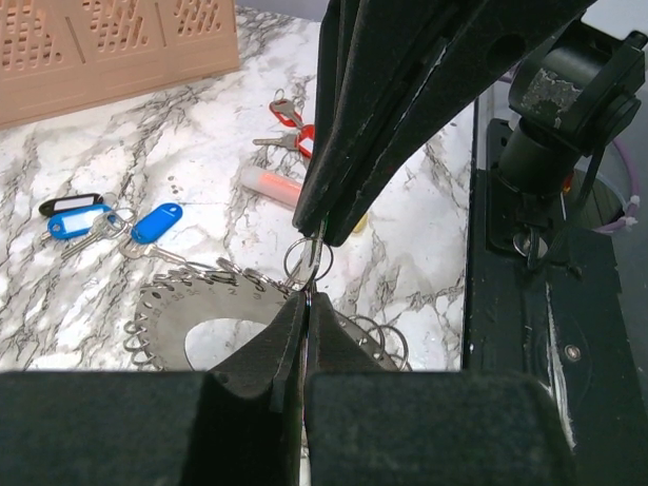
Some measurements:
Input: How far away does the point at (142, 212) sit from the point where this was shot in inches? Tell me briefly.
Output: Roughly 13.8 inches from the viewpoint.
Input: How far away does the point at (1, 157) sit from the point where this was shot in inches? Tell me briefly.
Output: Roughly 14.8 inches from the viewpoint.
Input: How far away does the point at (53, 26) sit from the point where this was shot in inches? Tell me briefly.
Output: Roughly 14.5 inches from the viewpoint.
